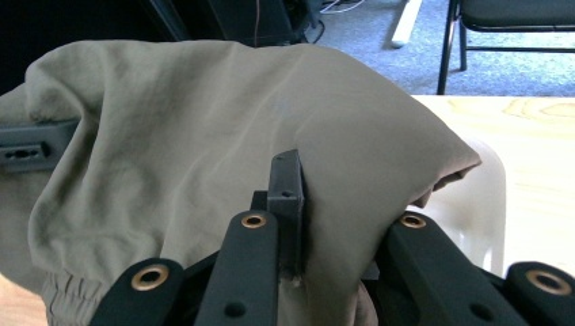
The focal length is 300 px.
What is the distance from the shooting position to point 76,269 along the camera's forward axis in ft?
0.398

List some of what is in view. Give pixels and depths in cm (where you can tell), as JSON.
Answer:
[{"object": "garment", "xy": [204, 136], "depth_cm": 16.4}, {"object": "tub", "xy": [486, 209]}]

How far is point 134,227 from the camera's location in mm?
141

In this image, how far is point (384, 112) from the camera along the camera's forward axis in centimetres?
9.3

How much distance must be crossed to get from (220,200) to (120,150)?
6.5 centimetres

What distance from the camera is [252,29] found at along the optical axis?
1.418 metres

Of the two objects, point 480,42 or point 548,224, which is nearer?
point 548,224

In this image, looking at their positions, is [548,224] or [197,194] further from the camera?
[548,224]

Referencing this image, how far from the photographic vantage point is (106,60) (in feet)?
0.534

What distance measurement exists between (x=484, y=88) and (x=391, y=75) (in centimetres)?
36.8

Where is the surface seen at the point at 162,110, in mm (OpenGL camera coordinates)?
(-70, 29, -166)

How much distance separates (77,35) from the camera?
1127 millimetres

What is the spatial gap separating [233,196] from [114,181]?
6.7cm

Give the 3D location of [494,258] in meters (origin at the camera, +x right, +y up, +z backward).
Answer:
(0.151, -0.070, -0.213)

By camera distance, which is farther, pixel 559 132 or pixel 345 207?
pixel 559 132

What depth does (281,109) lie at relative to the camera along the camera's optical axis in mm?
133

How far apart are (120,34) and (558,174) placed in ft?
4.895

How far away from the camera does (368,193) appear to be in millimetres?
80
